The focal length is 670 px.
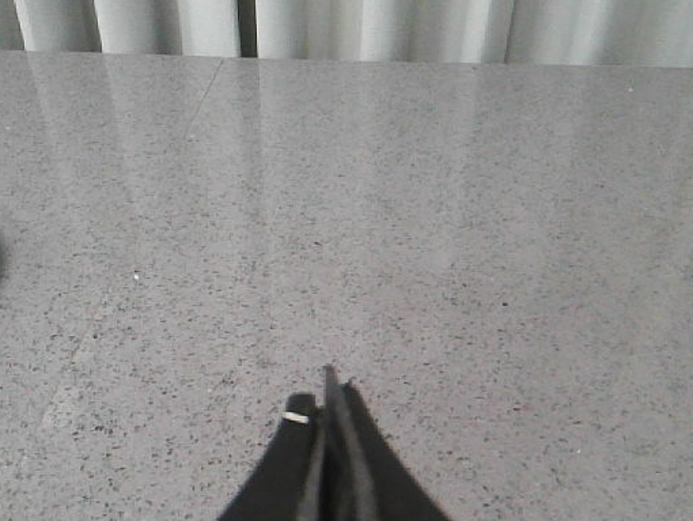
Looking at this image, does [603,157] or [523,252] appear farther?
[603,157]

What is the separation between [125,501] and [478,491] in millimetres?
150

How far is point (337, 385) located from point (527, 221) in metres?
0.241

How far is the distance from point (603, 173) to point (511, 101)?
14.8 centimetres

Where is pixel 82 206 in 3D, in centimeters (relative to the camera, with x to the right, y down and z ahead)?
(-18.7, -3.9, 46.8)

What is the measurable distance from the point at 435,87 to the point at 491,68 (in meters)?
0.086

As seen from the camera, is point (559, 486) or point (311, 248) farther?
point (311, 248)

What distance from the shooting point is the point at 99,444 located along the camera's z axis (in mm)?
303

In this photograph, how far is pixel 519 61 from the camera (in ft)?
2.466

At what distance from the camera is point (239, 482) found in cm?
29.0

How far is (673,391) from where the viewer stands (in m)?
0.346

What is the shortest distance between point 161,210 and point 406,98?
0.948 feet

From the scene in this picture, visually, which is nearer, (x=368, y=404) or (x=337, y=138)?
(x=368, y=404)

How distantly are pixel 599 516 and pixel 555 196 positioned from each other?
0.269 m

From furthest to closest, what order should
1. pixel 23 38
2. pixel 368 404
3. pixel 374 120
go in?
pixel 23 38
pixel 374 120
pixel 368 404

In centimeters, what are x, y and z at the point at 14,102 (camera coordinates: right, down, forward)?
(-30.7, -14.6, 60.9)

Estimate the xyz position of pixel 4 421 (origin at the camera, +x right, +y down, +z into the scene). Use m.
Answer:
(-0.161, 0.076, 0.311)

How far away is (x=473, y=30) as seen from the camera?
712mm

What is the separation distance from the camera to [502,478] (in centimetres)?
29.8

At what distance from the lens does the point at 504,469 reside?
0.302m

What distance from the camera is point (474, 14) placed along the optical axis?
2.305 feet

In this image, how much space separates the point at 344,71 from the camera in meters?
0.703

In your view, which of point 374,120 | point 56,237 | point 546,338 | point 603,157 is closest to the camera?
point 546,338
